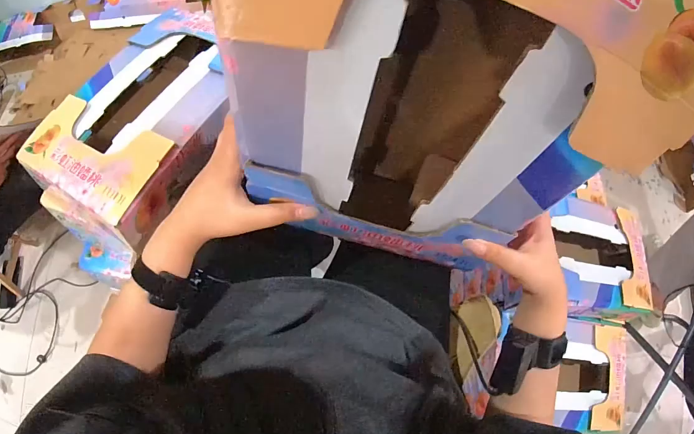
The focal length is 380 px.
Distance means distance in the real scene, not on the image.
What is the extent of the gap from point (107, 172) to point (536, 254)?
0.490m

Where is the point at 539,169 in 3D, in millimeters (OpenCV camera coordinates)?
(125, -33, 225)

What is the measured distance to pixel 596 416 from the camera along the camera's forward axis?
61.5 cm

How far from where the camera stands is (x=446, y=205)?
0.300 meters

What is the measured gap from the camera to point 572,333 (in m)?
0.704

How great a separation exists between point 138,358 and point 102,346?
0.134 ft

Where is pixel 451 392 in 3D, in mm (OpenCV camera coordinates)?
(131, 209, 418)

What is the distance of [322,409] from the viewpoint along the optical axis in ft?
0.804

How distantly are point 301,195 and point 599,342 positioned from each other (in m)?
0.779

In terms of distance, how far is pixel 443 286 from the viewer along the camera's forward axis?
487 mm

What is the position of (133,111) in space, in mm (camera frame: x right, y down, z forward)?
(-347, -184, 544)

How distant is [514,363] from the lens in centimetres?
32.3

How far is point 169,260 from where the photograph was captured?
1.071 feet

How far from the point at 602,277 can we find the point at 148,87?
950 millimetres

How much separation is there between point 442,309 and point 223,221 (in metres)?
0.302

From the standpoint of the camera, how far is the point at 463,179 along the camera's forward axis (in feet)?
0.844

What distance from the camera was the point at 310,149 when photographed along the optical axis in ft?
0.904
